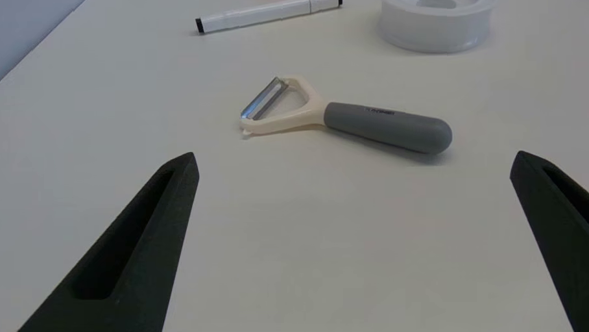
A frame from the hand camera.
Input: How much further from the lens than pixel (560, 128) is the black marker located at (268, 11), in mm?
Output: 174 mm
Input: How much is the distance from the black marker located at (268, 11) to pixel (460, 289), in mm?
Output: 352 mm
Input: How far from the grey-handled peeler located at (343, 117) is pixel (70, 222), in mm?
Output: 179 mm
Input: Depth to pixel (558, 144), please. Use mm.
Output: 261 mm
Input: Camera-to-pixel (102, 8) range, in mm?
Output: 514 mm
